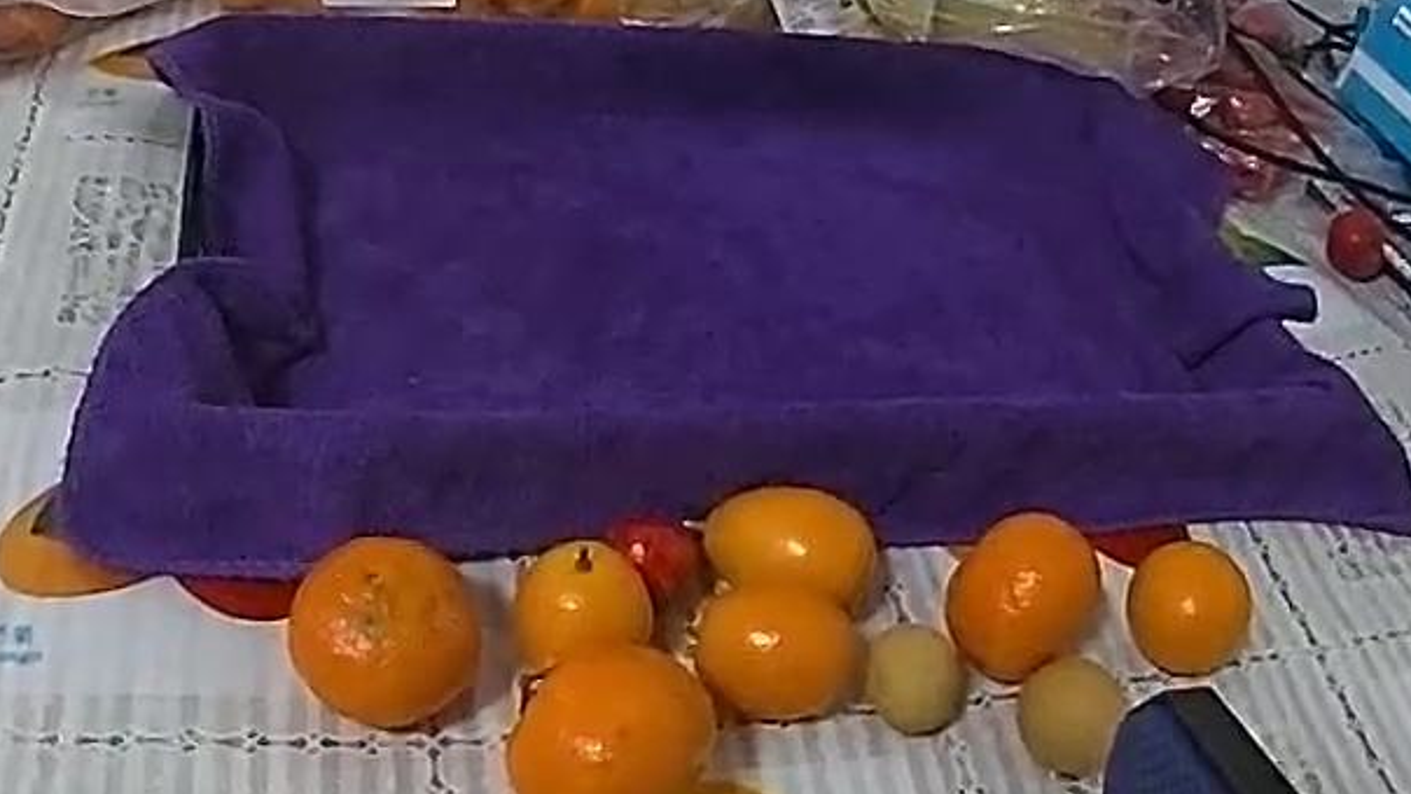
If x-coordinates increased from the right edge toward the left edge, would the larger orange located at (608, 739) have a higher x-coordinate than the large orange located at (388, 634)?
no
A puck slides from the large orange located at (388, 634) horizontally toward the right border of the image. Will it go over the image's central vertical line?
yes
